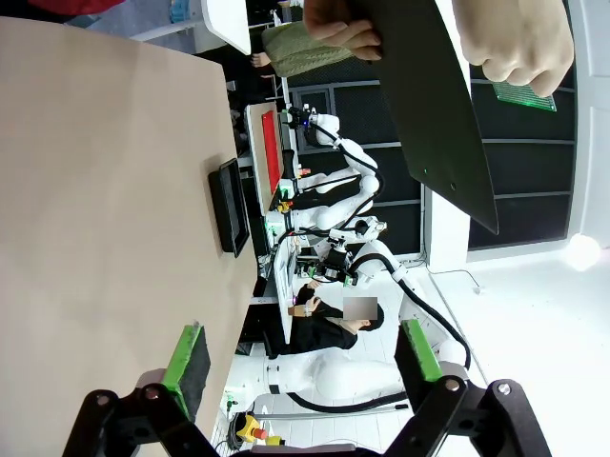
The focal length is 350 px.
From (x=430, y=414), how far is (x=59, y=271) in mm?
275

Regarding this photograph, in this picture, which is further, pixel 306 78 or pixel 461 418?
pixel 306 78

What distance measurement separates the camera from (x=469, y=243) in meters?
5.035

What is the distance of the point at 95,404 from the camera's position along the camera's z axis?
0.083 meters

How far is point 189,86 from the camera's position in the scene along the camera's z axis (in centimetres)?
54.5

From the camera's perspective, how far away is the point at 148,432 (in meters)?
0.087

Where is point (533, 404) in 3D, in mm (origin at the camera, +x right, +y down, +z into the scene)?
(2248, 1677, 2567)

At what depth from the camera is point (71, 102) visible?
245mm

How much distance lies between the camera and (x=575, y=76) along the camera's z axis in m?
3.820

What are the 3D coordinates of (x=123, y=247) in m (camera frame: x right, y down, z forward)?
(-0.192, 0.014, 0.333)

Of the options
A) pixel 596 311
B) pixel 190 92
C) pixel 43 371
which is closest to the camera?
pixel 43 371

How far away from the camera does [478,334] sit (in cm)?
361.0

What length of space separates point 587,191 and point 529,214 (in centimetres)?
114.3

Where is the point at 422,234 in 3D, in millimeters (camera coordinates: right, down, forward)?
(1794, 14, 5044)

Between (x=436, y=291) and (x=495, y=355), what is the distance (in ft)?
4.589

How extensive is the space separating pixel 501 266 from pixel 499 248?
366 mm

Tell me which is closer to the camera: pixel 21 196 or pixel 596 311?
pixel 21 196

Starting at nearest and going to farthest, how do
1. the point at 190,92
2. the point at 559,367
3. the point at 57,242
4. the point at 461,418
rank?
the point at 461,418 < the point at 57,242 < the point at 190,92 < the point at 559,367

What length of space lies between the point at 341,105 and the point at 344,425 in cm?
384.4

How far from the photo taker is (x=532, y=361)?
3.039 m

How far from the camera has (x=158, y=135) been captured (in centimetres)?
43.2

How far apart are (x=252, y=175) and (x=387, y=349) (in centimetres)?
280.6

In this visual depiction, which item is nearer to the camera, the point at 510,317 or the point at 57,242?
the point at 57,242
